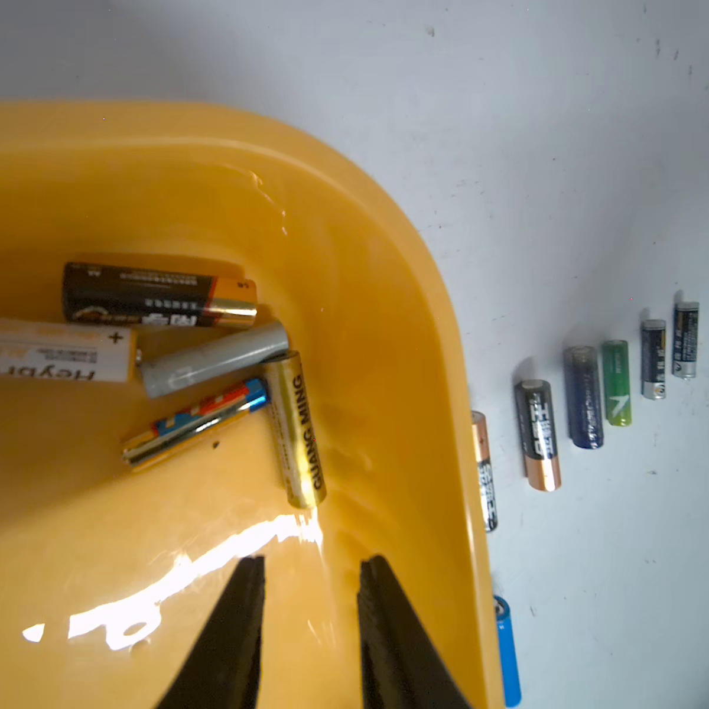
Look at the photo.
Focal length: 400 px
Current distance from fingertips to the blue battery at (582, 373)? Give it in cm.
16.4
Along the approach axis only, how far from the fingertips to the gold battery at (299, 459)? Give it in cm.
3.8
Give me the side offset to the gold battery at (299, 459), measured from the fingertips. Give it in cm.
left 0.5
